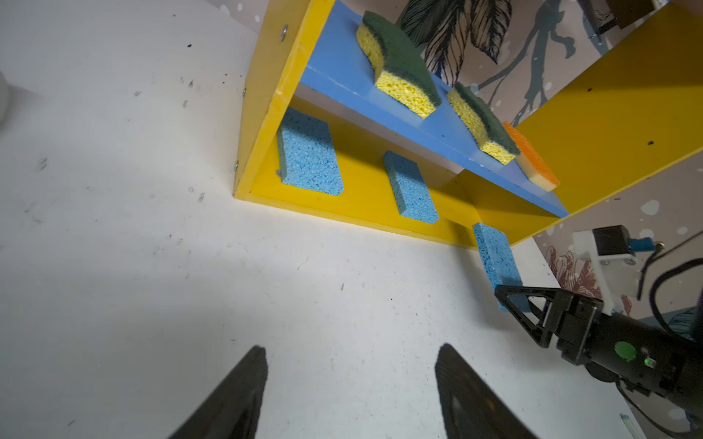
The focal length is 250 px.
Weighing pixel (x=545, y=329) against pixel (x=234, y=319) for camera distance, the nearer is pixel (x=234, y=319).
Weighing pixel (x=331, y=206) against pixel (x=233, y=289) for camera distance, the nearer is pixel (x=233, y=289).
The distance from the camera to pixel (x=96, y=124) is two hundred nine millimetres.
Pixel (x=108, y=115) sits two hundred nineteen millimetres from the camera.
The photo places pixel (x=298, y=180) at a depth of two hundred seventy-four millimetres.
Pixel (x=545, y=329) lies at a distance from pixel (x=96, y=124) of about four hundred seventy-eight millimetres.
